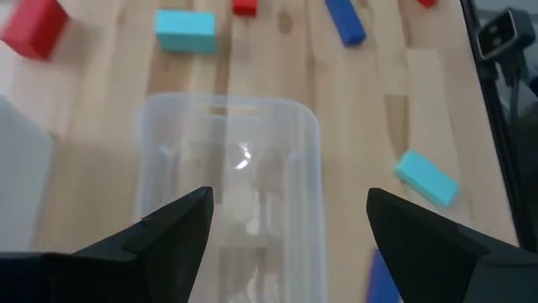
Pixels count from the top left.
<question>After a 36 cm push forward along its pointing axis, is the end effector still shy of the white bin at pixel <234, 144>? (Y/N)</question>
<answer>N</answer>
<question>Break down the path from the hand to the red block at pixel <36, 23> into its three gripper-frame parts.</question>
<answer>24.3 cm left; 8.5 cm up; 19.8 cm forward</answer>
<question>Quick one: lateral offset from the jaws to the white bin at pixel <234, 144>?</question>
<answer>5.0 cm left</answer>
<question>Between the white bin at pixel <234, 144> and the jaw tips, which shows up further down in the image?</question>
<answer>the jaw tips</answer>
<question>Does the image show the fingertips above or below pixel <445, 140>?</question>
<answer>below</answer>
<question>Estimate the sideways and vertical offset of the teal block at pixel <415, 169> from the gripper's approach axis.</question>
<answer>14.7 cm right; 6.1 cm down</answer>
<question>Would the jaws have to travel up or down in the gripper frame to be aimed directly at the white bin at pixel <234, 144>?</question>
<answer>down</answer>
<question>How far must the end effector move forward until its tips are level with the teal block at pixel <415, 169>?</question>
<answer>~17.6 cm</answer>
